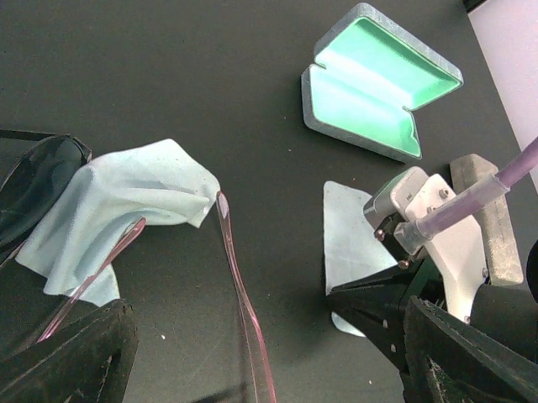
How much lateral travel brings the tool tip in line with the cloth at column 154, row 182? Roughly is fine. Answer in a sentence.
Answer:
Centering the tool tip on the cloth at column 154, row 182 calls for a sideways translation of 8cm to the left.
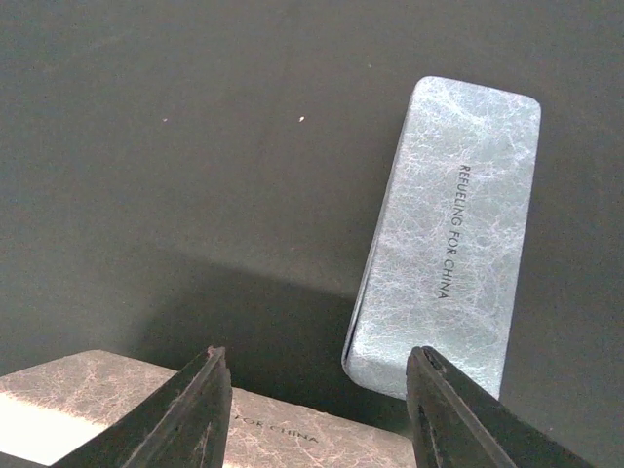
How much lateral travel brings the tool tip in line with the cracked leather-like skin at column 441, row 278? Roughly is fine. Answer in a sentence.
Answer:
Centering the tool tip on the cracked leather-like skin at column 441, row 278 calls for a sideways translation of 6cm to the right.
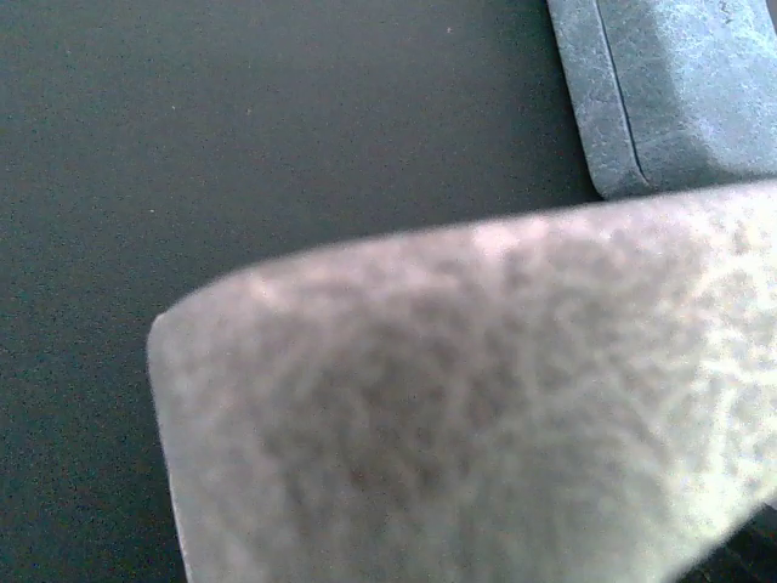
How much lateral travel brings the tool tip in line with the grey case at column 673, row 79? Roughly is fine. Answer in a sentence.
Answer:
Centering the tool tip on the grey case at column 673, row 79 calls for a sideways translation of 7cm to the right.
